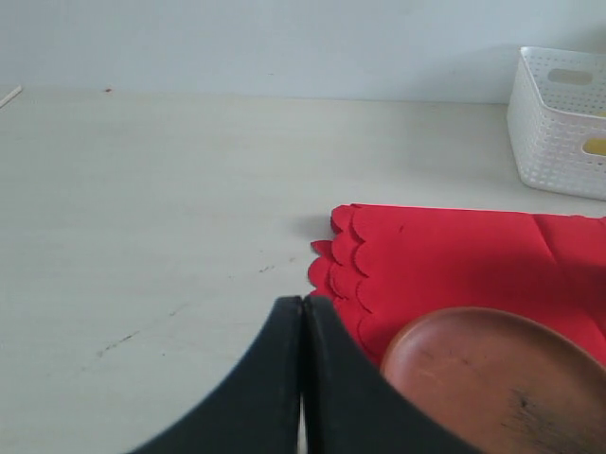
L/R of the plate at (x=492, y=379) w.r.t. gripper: right
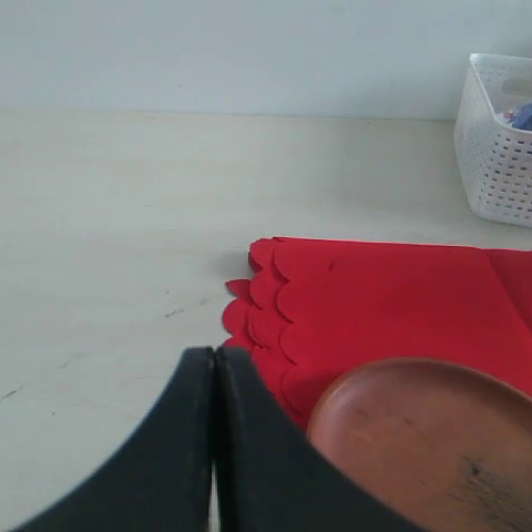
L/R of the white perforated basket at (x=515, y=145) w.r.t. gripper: right
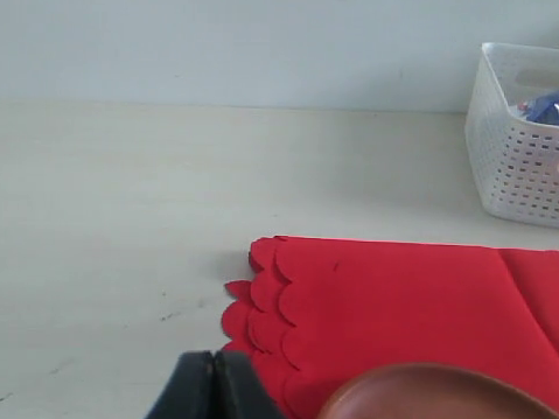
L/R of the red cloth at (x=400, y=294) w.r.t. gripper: right
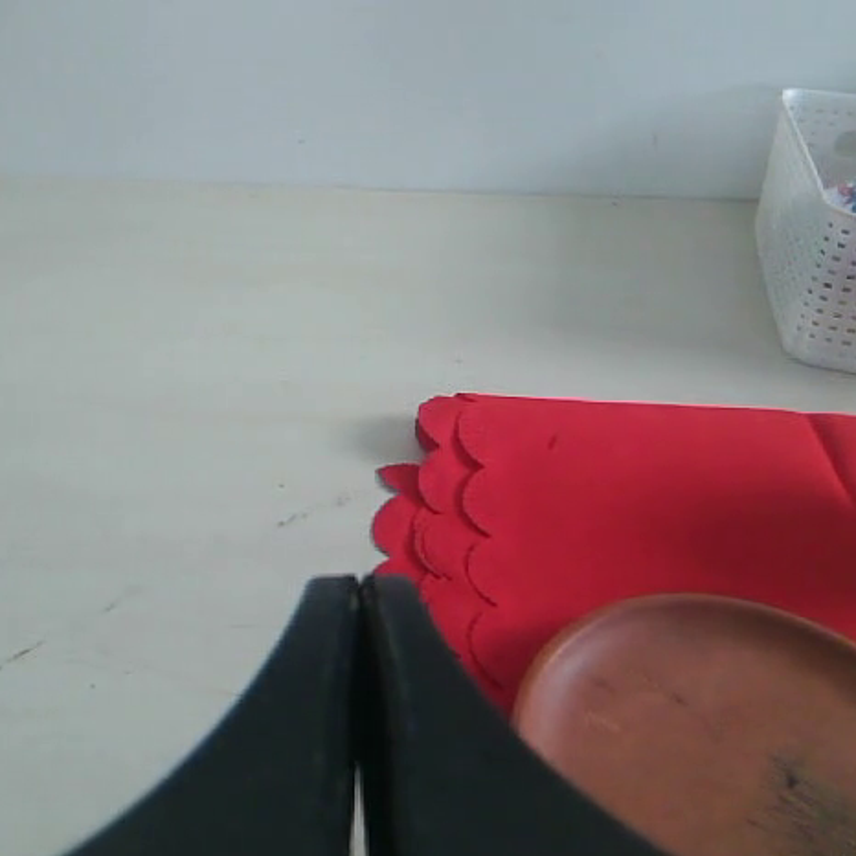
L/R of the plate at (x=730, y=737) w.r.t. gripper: right
